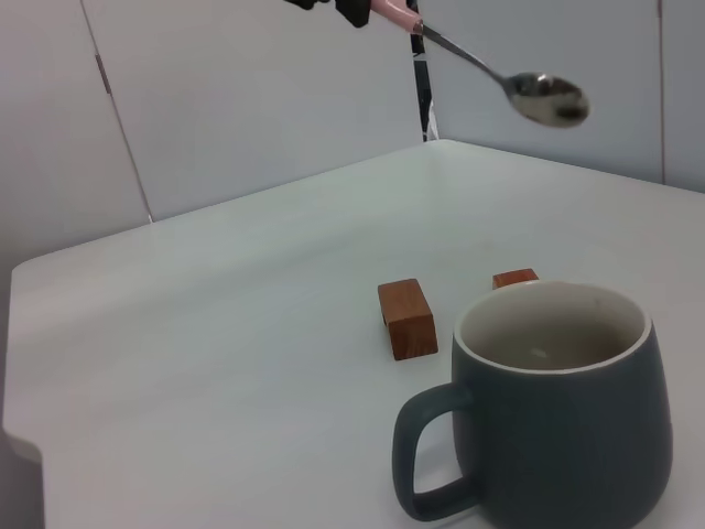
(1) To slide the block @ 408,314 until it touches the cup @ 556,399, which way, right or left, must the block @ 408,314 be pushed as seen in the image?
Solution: right
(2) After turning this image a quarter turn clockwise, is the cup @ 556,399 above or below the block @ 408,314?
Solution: below
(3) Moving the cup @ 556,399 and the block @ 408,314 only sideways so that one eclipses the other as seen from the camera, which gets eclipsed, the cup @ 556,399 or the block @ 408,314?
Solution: the block
